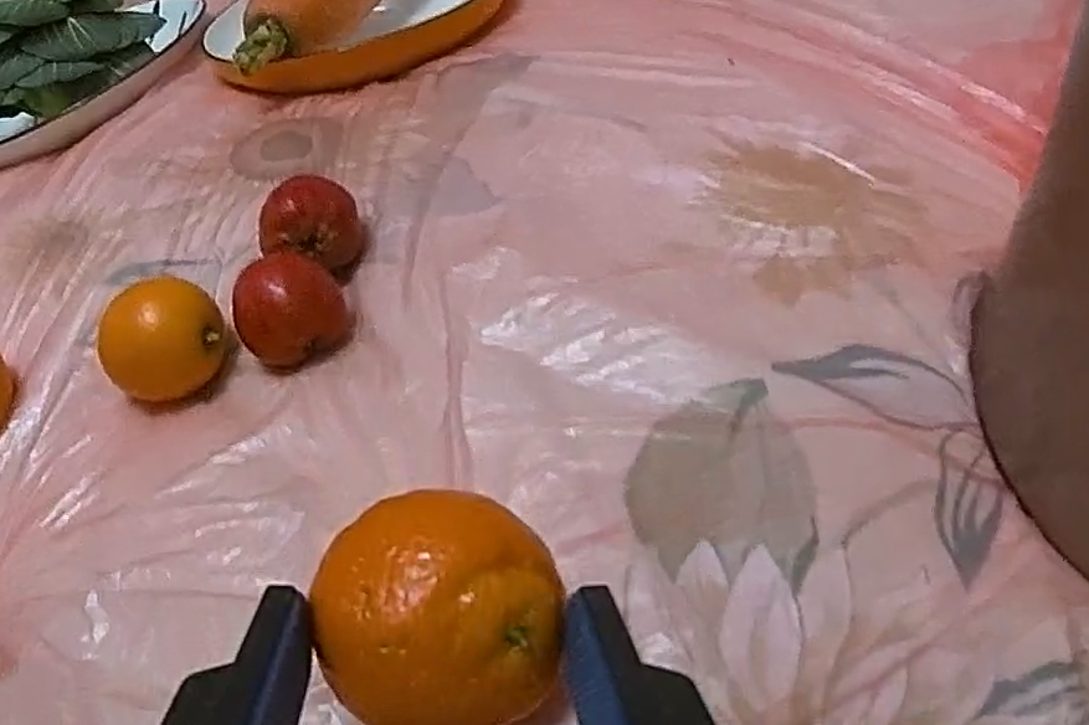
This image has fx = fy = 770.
Query: If this photo were rotated 180 degrees, which would then sit nearer the bottom edge, the red fruit at x=287, y=309 or the bumpy orange at x=440, y=601?
A. the red fruit B. the bumpy orange
Result: A.
Query: Should a rope on the red fruit at x=287, y=309 be pulled leftwards to centre it in the frame?
A. no B. yes
Result: A.
Query: The red fruit at x=287, y=309 sits toward which compass direction, east or west, if this photo was taken with the camera level and looking south?
A. west B. east
Result: B.
Query: For the red fruit at x=287, y=309 and the bumpy orange at x=440, y=601 to be equally far from the camera by moving only the bumpy orange at x=440, y=601, should the bumpy orange at x=440, y=601 go toward the camera or away from the camera?
A. toward the camera B. away from the camera
Result: B.
